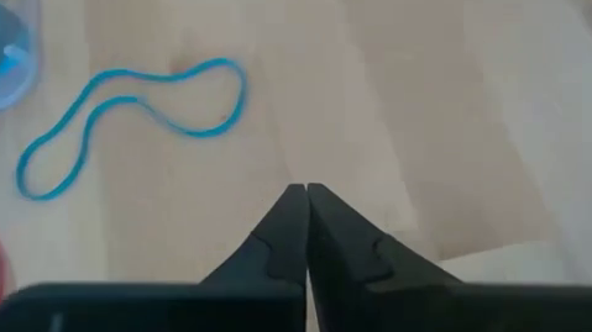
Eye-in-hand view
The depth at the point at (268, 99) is 190 millimeters.
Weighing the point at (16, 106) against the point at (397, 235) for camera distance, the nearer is the point at (397, 235).
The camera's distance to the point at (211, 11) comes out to 207 millimeters.
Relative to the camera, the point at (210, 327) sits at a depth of 35 millimeters.
